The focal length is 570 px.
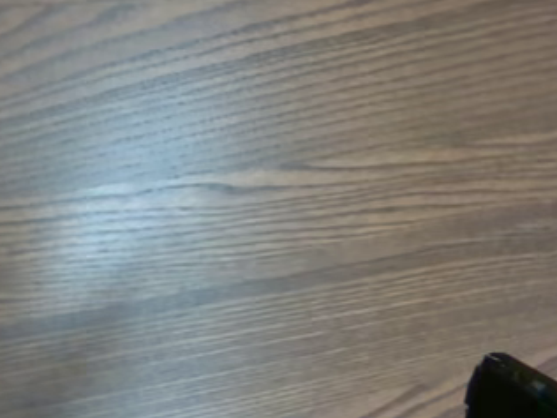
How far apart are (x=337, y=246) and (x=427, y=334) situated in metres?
0.093

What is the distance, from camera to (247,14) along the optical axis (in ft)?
1.289

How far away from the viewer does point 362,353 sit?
40.9 cm

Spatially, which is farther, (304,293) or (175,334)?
(304,293)

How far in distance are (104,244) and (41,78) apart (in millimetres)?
111

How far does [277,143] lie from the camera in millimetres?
395

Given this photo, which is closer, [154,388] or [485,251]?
[154,388]

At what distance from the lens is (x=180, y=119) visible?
1.212ft

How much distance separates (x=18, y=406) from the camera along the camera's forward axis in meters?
0.321

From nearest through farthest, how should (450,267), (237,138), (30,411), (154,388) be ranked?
(30,411) < (154,388) < (237,138) < (450,267)

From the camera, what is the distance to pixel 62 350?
33.2 centimetres

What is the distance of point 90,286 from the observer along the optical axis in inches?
13.42

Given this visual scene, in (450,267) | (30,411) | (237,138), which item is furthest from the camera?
(450,267)

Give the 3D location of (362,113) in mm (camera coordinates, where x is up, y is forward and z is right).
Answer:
(69, 422, 59)

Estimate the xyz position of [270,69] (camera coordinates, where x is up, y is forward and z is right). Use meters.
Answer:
(0.097, 0.397, -0.006)

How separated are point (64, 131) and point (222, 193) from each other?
109mm

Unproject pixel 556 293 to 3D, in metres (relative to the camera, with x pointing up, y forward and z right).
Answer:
(-0.064, 0.477, 0.211)

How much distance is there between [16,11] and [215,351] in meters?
0.249

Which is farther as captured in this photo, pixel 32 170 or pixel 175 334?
pixel 175 334

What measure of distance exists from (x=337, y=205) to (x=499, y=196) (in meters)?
0.139

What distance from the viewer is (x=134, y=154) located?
0.356 meters

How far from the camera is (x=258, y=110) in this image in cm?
39.1

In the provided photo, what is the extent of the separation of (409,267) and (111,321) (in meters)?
0.213
